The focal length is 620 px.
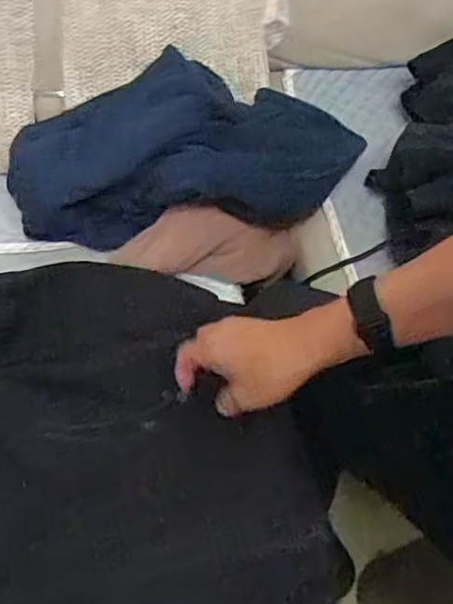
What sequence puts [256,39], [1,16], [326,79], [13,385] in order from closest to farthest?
1. [13,385]
2. [1,16]
3. [256,39]
4. [326,79]

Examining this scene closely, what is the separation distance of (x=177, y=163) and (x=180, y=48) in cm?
17.4

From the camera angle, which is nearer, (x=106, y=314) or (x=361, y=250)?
(x=106, y=314)

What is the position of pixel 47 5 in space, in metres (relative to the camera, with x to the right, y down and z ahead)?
(-0.240, -0.393, 0.781)

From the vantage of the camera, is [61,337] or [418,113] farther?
[418,113]

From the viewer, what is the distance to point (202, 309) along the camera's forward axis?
2.439 feet

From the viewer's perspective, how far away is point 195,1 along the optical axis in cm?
81.5

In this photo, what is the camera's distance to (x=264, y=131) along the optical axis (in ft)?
2.75

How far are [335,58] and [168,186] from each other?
0.42m

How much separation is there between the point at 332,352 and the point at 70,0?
593mm

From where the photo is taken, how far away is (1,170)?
888 millimetres

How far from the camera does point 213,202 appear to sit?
2.636 feet

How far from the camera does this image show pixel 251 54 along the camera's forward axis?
87.7 centimetres

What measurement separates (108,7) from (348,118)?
0.39 m

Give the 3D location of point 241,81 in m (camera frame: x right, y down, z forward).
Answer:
(0.021, -0.323, 0.877)

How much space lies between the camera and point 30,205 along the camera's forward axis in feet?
2.56

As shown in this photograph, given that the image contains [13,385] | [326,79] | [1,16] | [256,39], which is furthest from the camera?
[326,79]

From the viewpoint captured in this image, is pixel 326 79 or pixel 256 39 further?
pixel 326 79

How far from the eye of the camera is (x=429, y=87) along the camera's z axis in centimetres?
84.5

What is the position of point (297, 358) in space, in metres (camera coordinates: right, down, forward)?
(0.059, 0.045, 0.535)

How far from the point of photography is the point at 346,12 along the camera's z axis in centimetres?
96.9

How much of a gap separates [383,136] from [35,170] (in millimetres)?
498

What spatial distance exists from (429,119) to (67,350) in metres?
0.55
